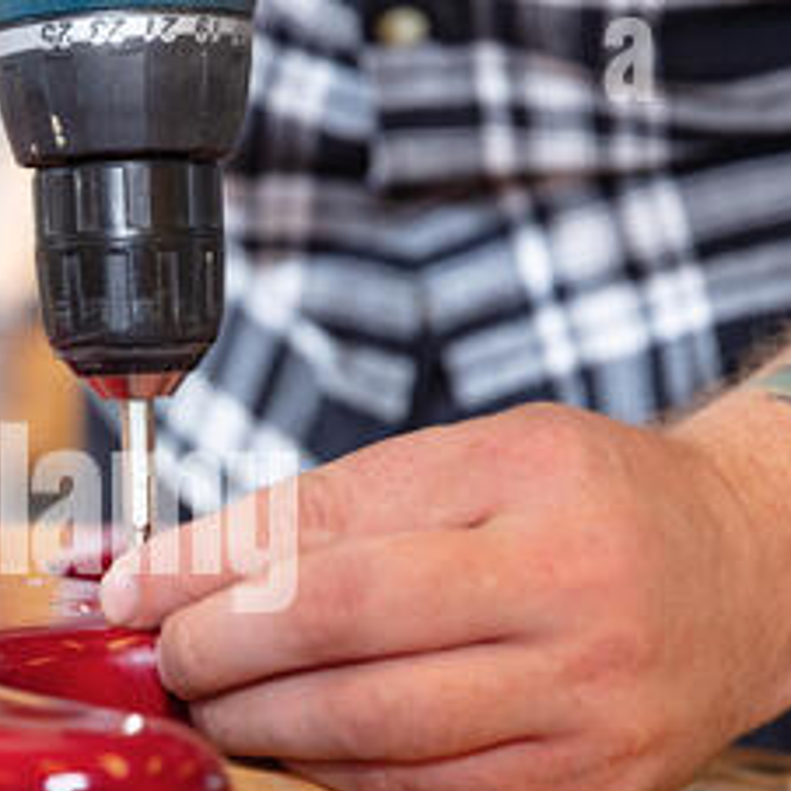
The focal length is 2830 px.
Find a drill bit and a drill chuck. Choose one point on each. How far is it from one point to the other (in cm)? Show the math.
Drill bit: pixel (138, 467), depth ≈ 60.0 cm
Drill chuck: pixel (131, 267), depth ≈ 55.8 cm
Gap across the image ≈ 3.8 cm
Depth gap = 60.0 - 55.8 = 4.2 cm
Distance = √(gap across the image² + depth gap²) = √(3.8² + 4.2²) = 5.7 cm
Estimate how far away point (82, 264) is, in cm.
56.1
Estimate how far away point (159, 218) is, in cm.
55.7
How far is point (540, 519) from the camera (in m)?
0.545
